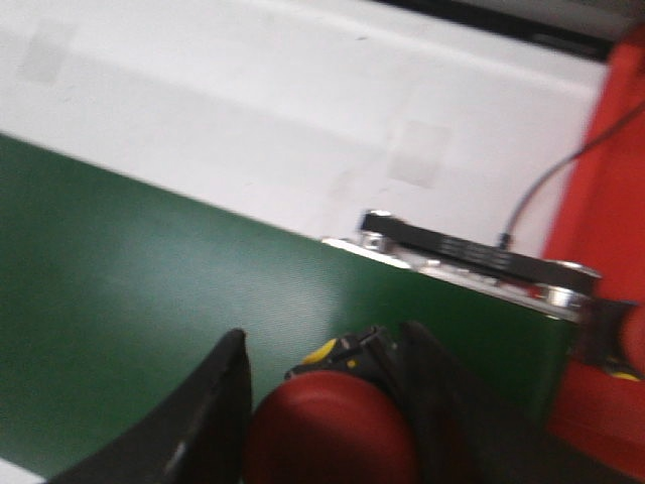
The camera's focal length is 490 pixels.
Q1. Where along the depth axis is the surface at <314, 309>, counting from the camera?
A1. Somewhere near 23.7 centimeters.

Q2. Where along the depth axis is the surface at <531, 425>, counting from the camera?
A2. Somewhere near 7.3 centimeters.

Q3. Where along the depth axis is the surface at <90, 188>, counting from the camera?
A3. Somewhere near 25.9 centimeters.

